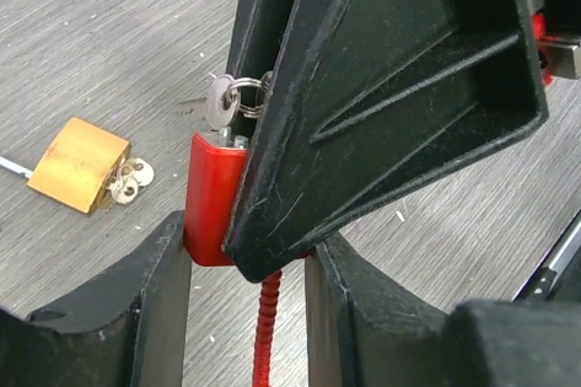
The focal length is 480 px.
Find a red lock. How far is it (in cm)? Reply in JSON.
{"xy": [219, 155], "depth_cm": 11.3}
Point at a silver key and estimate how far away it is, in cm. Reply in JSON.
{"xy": [221, 95], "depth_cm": 12.3}
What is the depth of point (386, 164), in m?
0.113
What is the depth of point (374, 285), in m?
0.089
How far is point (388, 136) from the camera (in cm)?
11.0
